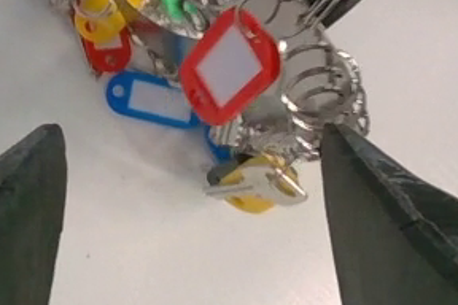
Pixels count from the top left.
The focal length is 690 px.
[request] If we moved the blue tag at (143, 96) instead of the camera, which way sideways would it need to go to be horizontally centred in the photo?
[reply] Right.
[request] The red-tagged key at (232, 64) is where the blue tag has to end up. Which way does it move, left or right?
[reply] Right.
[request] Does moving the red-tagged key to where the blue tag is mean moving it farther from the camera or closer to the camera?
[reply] Farther.
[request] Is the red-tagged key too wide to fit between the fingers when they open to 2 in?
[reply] No.
